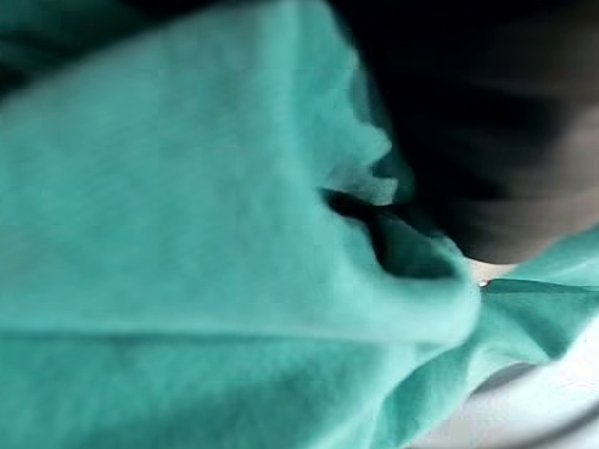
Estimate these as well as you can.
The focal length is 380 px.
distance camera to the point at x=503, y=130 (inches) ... 2.8
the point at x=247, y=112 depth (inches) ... 2.9
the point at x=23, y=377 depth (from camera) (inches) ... 2.9
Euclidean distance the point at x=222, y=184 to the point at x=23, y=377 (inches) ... 2.0
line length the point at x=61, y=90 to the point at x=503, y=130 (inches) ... 3.2
